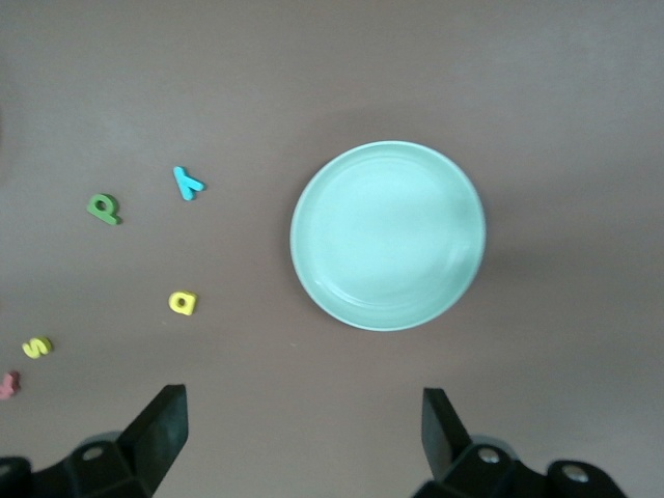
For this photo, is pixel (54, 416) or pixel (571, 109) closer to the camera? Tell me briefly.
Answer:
Out of pixel (54, 416) and pixel (571, 109), closest to the camera is pixel (571, 109).
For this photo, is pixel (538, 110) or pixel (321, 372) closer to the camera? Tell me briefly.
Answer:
Out of pixel (538, 110) and pixel (321, 372), closest to the camera is pixel (538, 110).
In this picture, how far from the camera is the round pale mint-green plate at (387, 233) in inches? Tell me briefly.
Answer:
The distance between the lens and the round pale mint-green plate at (387, 233) is 17.0 inches.
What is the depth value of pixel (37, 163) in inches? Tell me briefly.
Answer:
The estimated depth of pixel (37, 163) from the camera is 16.1 inches.
